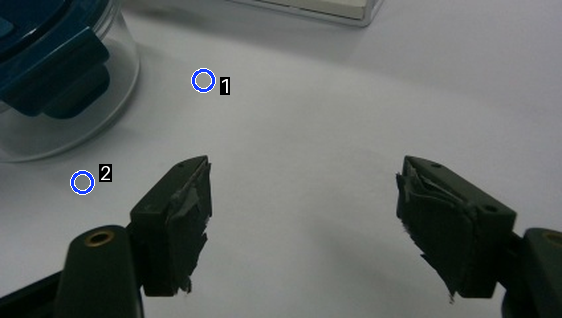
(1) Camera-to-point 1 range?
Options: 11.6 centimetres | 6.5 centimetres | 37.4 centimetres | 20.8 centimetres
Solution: 20.8 centimetres
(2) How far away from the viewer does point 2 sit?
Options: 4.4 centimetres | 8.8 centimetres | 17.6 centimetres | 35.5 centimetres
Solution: 17.6 centimetres
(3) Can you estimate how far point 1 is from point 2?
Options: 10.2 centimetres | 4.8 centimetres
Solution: 10.2 centimetres
